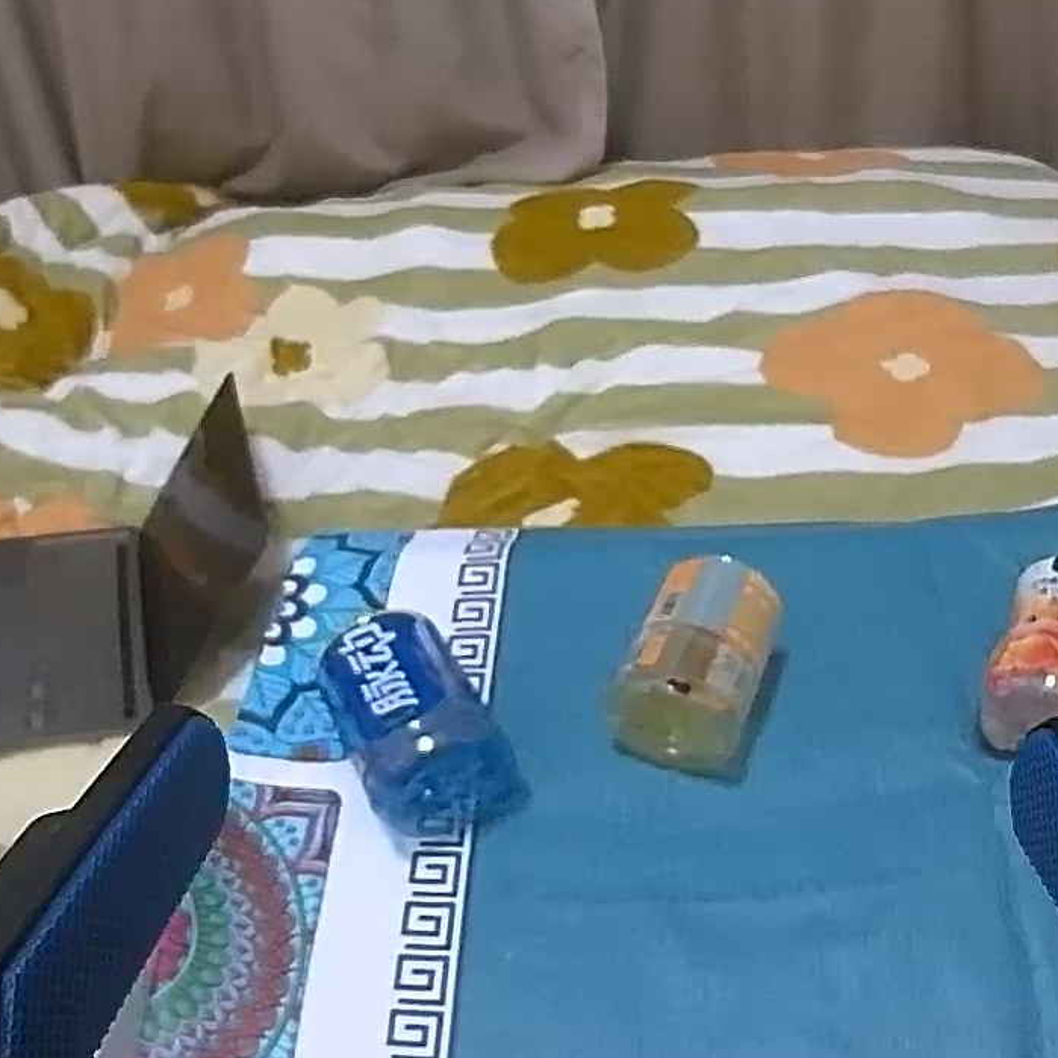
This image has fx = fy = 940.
A laser rangefinder at the camera fires one pulse that strikes both the open laptop and the blue-label bottle at 418,718. Does the reflection off the open laptop come back later?
Answer:
yes
Along the camera's left-right direction, which way would the open laptop have to move to get closer to the orange-pink bottle at 1052,653: left or right?
Answer:
right
Reading across the image the way English is read, which one comes earlier, the open laptop or the orange-pink bottle at 1052,653?
Answer:
the open laptop
If the open laptop and the orange-label jar-like bottle at 697,660 swapped places, would the open laptop look bigger to the camera afterward?
Answer:
yes
If the wrist camera were aimed at the orange-label jar-like bottle at 697,660, which way should it pan to aim at the blue-label bottle at 418,718, right or left?
Answer:
left
Swiping on a touchscreen showing this image from the blue-label bottle at 418,718 straight over to the orange-label jar-like bottle at 697,660, would the swipe go left or right?
Answer:
right
